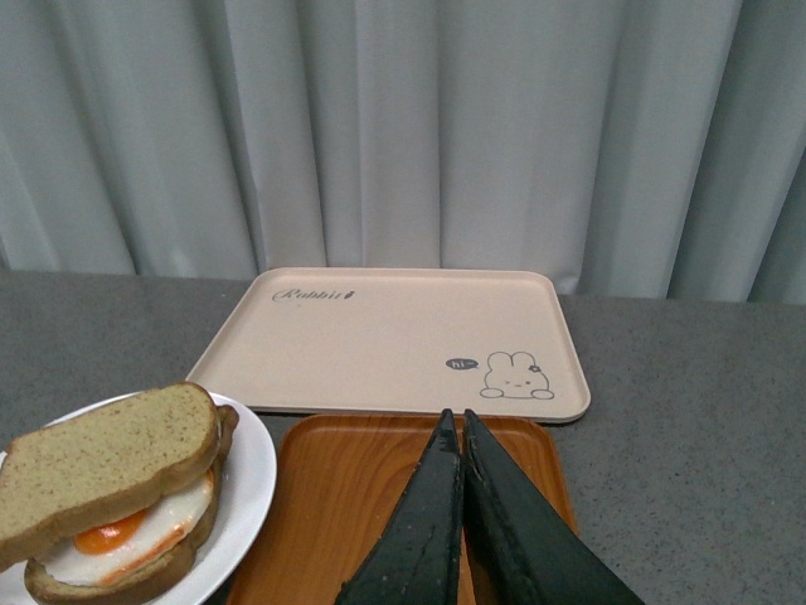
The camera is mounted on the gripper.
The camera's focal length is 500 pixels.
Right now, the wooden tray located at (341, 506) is thirty centimetres from the gripper tips.
